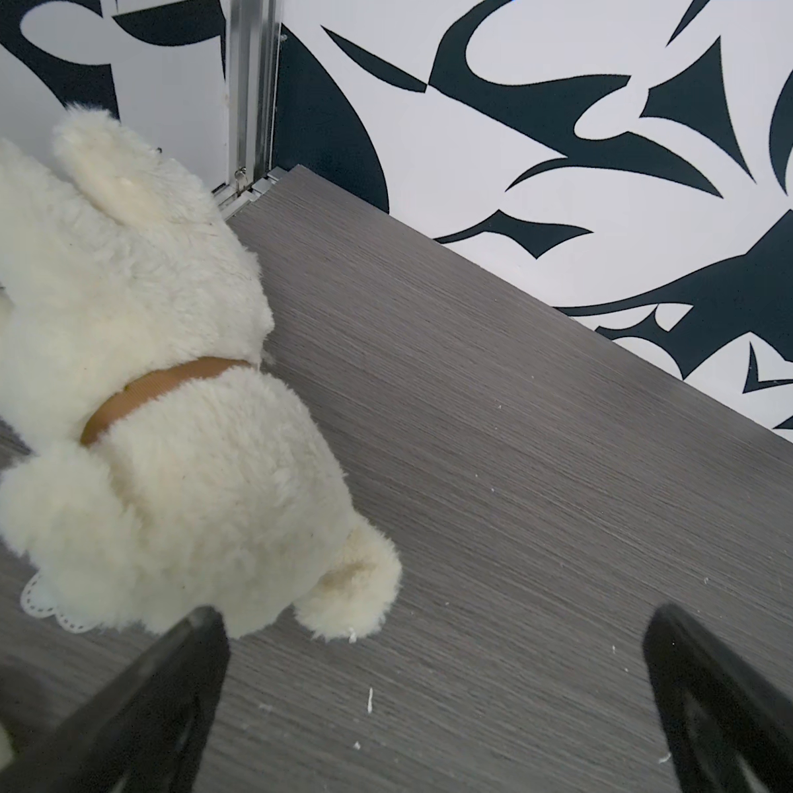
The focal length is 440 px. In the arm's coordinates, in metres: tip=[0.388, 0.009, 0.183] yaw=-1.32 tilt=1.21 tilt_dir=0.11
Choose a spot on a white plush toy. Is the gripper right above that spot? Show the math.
White plush toy: at (172, 516)
Going straight down, the gripper lands at: (303, 725)
Gap right in the picture ≈ -0.069 m
Gap up in the picture ≈ 0.045 m
Picture right, in the arm's axes = (cos(yaw), sin(yaw)) = (cos(-1.32), sin(-1.32)) = (0.248, -0.969)
Picture up, in the arm's axes = (-sin(yaw), cos(yaw)) = (0.969, 0.248)
Move = gap right × picture right + gap up × picture up = -0.069 × (0.248, -0.969) + 0.045 × (0.969, 0.248) = (0.026, 0.078) m
Goal = tip + move = (0.388, 0.009) + (0.026, 0.078) = (0.414, 0.087) m
Length of the move = √(0.026² + 0.078²) = 0.082 m
Lined up (within 0.02 m)? 0.082 ≥ 0.02, so no
